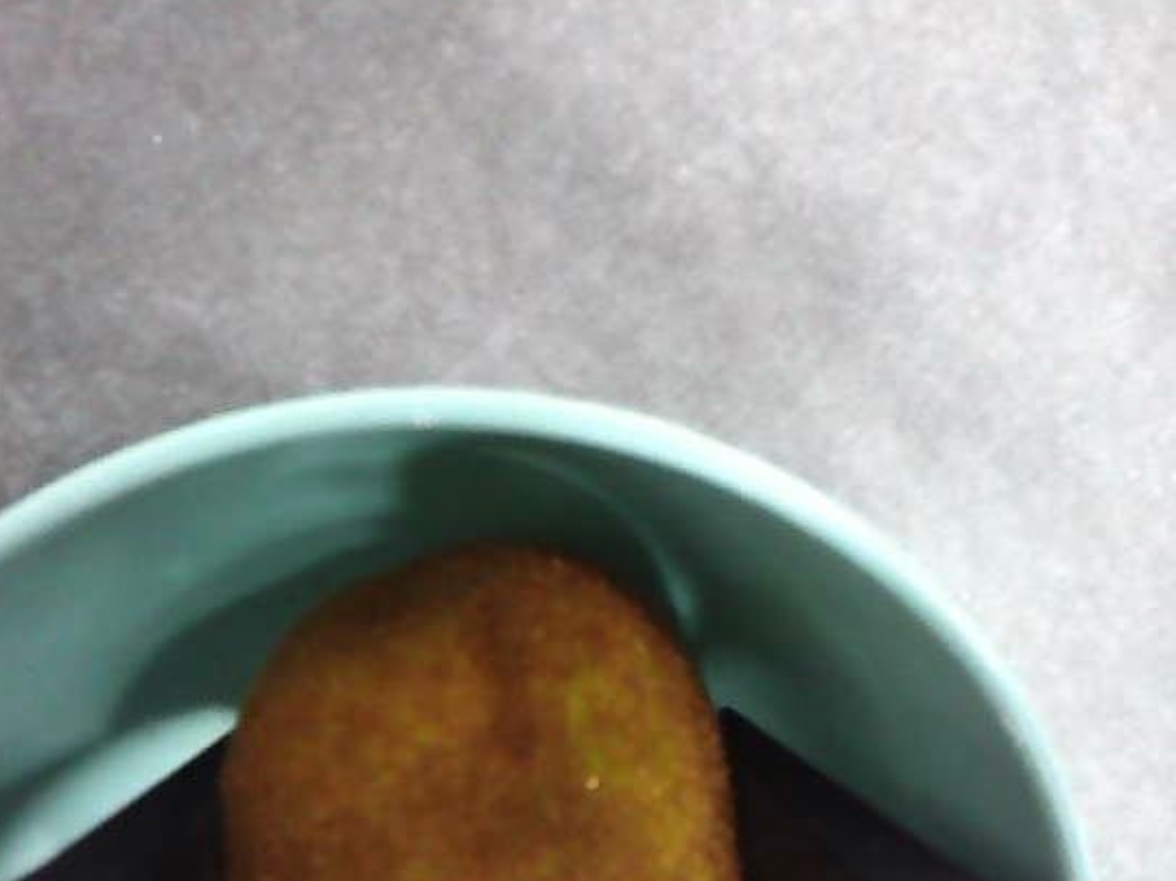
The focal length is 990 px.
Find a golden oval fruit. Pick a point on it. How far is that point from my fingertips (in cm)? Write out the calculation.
Where the fingertips would meet: pixel (500, 742), depth: about 12.3 cm
Golden oval fruit: pixel (479, 788), depth: about 8.7 cm
Forward = object depth - fingertip depth = 8.7 - 12.3 = -3.6 cm
Right of the fingertips: about -0.2 cm
Down from the fingertips: about -0.5 cm
Straight-line distance = sqrt(forward^2 + right^2 + down^2) = sqrt((-3.6)^2 + (-0.2)^2 + (-0.5)^2) = 3.6 cm
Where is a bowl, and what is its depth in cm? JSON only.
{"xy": [433, 449], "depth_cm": 10.3}
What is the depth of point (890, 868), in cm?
8.5
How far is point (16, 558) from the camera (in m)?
0.083
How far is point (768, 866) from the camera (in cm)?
10.2
